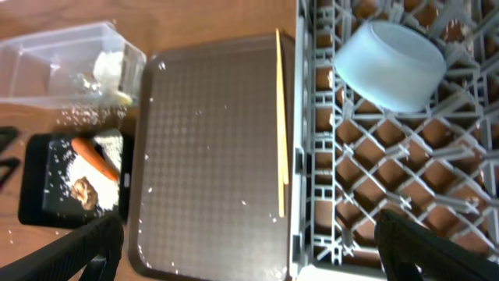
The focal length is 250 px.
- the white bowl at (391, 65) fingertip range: 23.1 centimetres
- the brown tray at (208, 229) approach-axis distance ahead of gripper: 24.1 centimetres
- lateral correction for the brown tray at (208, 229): left
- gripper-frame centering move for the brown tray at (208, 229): left 6.4 centimetres, then down 23.3 centimetres
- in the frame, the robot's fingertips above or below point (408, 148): below
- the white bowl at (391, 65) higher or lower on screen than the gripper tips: higher
